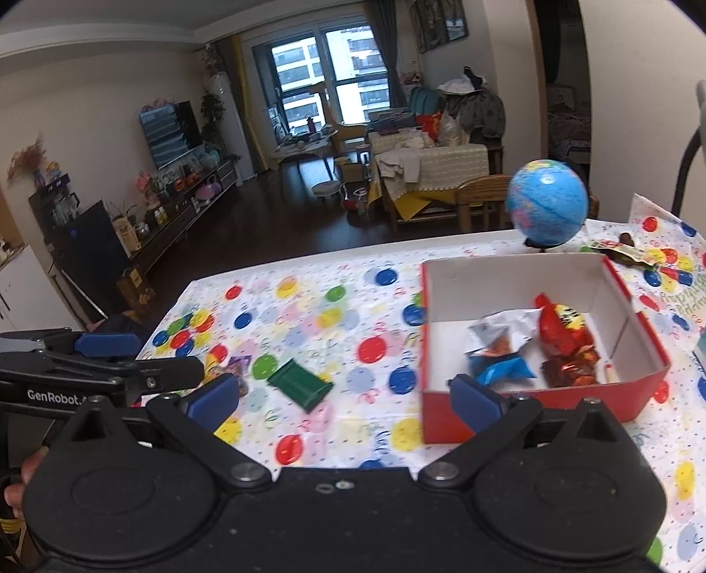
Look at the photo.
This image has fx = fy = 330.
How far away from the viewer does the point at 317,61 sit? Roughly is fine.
approx. 387 centimeters

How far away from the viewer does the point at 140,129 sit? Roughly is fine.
approx. 266 centimeters

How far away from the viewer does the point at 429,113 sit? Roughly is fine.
approx. 271 centimeters

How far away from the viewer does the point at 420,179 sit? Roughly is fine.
approx. 193 centimeters

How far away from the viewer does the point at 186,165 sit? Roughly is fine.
approx. 348 centimeters

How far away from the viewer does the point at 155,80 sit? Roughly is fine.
approx. 275 centimeters

